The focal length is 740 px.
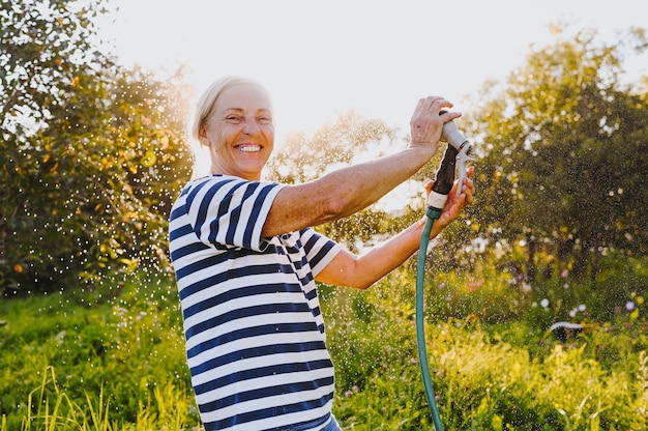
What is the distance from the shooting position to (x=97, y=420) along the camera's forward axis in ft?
10.3

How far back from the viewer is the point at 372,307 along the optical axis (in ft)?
15.2

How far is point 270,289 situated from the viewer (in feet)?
4.58

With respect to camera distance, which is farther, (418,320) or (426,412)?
(426,412)

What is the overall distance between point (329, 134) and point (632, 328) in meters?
2.12

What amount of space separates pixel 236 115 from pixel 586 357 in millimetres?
3017

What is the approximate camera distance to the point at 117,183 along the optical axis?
3877mm

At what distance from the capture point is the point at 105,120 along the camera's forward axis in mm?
3953

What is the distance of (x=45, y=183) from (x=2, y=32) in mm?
782

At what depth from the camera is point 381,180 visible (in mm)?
1332

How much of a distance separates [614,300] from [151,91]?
448cm

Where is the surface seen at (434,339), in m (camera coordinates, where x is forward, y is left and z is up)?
(3.77, -0.56, -0.63)

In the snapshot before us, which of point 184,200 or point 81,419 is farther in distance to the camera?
point 81,419

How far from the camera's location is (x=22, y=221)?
3.54 metres

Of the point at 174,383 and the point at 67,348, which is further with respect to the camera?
the point at 67,348

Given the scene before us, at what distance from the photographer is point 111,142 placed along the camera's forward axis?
3715 mm

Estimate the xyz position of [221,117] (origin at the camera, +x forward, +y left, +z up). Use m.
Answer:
(1.61, 0.22, 0.21)

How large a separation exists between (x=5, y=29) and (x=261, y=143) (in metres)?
2.47

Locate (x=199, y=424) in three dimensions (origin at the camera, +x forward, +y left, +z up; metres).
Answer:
(3.11, 0.53, -0.88)

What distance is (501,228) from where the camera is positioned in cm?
527

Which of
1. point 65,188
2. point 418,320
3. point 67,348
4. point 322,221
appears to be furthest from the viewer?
point 67,348

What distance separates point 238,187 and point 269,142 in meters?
0.29

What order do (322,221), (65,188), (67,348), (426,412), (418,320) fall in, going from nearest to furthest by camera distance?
(322,221), (418,320), (426,412), (65,188), (67,348)
